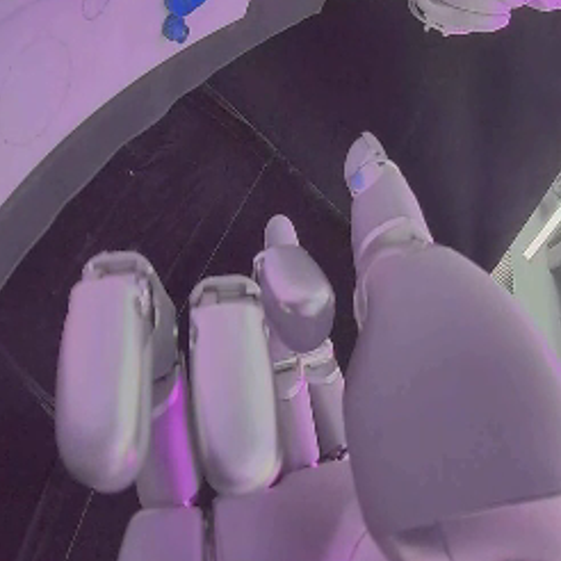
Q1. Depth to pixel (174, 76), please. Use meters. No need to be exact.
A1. 0.34

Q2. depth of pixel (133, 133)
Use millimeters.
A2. 334

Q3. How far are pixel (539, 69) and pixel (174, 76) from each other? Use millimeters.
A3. 1244

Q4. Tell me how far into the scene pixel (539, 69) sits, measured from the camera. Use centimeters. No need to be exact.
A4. 77

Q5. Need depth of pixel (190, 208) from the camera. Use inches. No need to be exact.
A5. 33

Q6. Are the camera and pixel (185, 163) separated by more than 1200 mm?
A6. nope

